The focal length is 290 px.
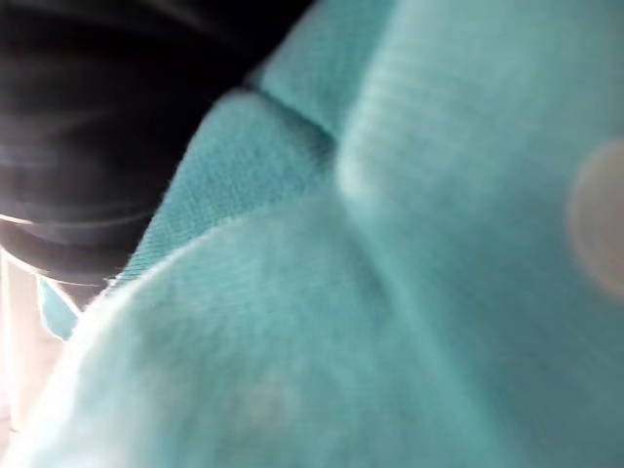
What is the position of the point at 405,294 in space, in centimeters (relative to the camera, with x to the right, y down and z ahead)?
(1.5, 0.7, 4.4)

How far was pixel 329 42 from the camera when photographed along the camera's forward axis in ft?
0.161

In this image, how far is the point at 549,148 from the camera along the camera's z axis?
39 millimetres

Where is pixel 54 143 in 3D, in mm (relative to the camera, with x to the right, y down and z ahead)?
(-57, -23, 67)

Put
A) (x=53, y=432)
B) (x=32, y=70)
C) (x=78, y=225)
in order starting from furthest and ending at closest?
(x=78, y=225) > (x=32, y=70) > (x=53, y=432)

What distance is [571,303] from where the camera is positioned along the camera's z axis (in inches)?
1.49

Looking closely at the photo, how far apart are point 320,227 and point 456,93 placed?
0.028m

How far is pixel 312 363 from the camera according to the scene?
4.4 cm

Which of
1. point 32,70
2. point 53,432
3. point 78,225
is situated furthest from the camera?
point 78,225

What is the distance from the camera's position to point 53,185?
7.3 cm

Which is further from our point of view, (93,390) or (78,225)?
(78,225)

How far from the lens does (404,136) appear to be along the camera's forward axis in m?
0.046

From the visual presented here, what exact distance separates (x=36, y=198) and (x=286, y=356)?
79 millimetres

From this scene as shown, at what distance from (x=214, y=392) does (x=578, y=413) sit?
54mm

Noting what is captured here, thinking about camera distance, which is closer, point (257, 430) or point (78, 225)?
point (257, 430)

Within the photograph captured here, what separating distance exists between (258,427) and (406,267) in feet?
0.104

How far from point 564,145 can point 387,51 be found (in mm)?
28

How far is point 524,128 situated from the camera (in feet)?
0.130

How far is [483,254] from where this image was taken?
40 millimetres

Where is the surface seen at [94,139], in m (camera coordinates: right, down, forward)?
(-0.046, -0.023, 0.065)

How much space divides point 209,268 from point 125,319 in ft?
0.050

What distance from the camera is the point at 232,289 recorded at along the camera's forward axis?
49mm
